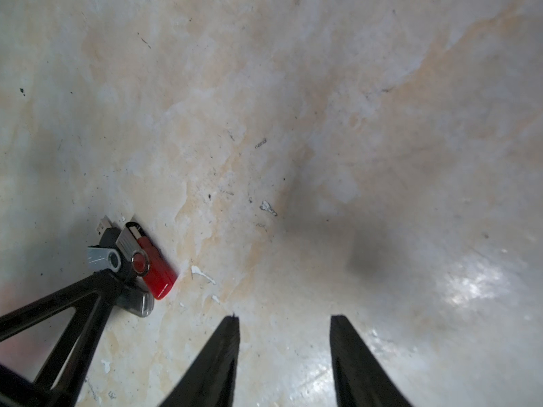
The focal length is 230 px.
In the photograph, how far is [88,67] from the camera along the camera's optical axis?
7.11 inches

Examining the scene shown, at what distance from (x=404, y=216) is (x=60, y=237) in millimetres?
278

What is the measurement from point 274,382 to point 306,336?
36mm

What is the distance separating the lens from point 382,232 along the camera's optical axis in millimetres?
106

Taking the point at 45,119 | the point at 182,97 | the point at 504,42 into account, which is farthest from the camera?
the point at 45,119

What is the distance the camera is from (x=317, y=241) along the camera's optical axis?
0.12 m

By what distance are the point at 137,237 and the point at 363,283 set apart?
0.15m

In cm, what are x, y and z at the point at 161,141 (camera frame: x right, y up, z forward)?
(-7.5, 4.0, 15.6)

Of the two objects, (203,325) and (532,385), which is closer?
(532,385)

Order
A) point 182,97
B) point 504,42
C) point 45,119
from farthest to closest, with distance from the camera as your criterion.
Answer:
point 45,119 > point 182,97 > point 504,42

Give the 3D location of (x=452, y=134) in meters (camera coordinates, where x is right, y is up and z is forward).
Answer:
(0.075, 0.027, 0.093)

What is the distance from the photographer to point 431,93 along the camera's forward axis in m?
0.10

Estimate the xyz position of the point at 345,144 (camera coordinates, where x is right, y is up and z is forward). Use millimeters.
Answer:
(36, 27, 110)

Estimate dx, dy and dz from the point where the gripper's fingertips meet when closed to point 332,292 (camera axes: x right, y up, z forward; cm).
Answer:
(3.0, 0.6, 2.2)

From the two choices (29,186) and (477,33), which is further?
(29,186)

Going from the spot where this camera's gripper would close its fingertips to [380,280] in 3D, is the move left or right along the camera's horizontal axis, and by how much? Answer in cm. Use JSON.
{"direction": "right", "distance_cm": 5.0}

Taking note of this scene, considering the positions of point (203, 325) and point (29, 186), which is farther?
point (29, 186)

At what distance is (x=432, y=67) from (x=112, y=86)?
20.4 centimetres

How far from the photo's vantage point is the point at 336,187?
11.3 centimetres

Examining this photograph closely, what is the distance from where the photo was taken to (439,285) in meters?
0.10

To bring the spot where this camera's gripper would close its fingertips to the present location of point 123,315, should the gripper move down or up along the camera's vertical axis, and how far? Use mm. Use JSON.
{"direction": "down", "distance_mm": 34}

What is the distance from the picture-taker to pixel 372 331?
4.38 inches

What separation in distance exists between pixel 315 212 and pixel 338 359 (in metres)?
0.06

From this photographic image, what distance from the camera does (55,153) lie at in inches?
8.13

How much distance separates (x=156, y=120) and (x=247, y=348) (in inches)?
5.95

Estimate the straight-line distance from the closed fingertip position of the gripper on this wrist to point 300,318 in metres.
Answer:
0.03

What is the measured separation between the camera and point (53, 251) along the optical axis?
0.22m
